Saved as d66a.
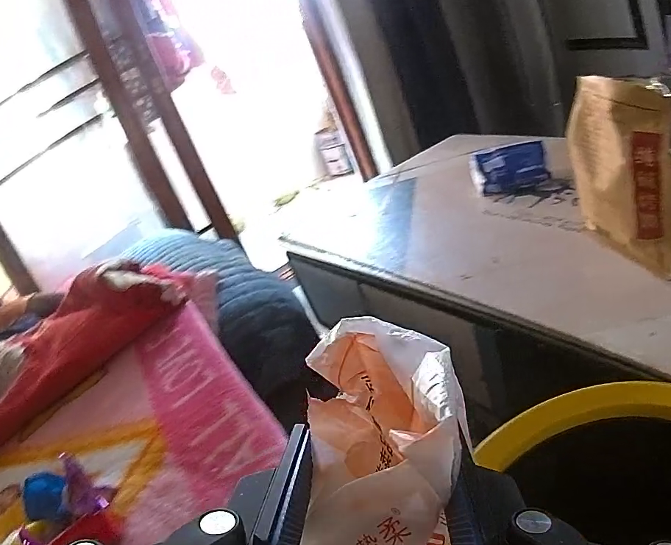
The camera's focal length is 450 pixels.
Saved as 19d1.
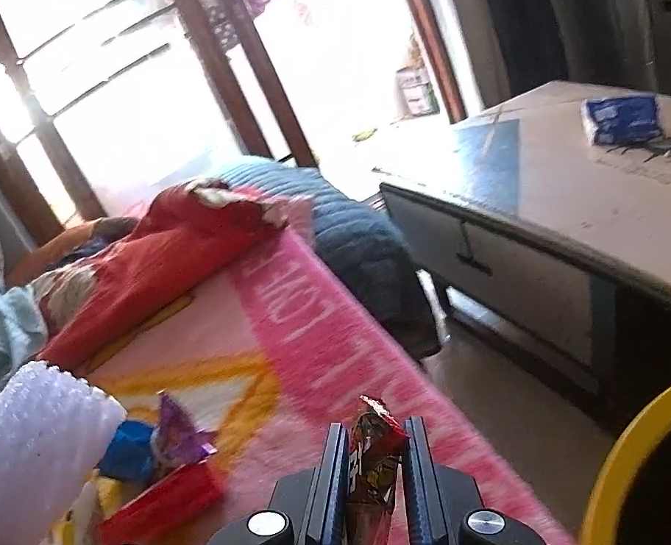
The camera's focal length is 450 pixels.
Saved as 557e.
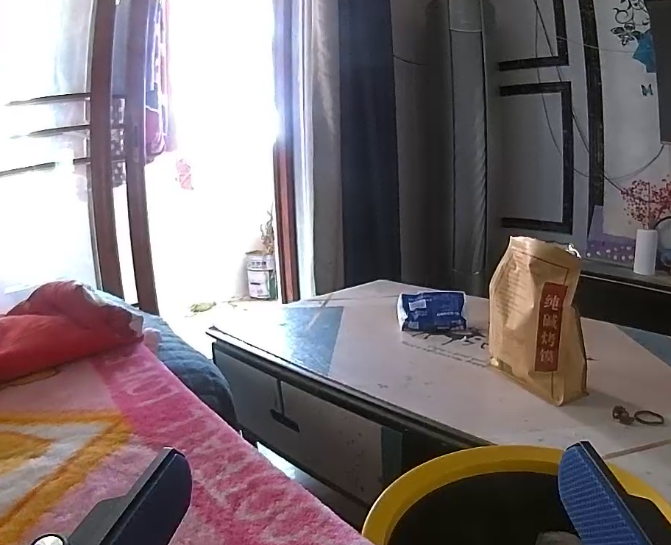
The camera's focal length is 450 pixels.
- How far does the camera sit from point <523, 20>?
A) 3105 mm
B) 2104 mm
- B)
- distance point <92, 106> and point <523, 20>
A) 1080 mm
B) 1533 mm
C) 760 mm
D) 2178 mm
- D)
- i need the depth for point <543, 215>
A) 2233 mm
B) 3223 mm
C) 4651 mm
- A)
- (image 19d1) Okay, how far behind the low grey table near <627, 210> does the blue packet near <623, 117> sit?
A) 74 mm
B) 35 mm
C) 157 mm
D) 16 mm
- C)
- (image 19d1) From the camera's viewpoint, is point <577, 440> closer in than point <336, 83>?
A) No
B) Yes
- B)
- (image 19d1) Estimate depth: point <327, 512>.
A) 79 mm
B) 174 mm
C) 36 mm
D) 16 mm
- A)
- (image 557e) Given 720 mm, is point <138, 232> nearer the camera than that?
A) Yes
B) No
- B)
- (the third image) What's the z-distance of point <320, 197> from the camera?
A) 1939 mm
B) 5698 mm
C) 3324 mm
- A)
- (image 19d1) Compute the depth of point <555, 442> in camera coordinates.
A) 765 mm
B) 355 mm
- A)
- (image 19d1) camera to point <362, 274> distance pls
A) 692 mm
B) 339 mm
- A)
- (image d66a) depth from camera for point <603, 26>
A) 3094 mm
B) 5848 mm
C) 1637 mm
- C)
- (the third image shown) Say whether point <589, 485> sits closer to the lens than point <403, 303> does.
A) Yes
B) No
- A)
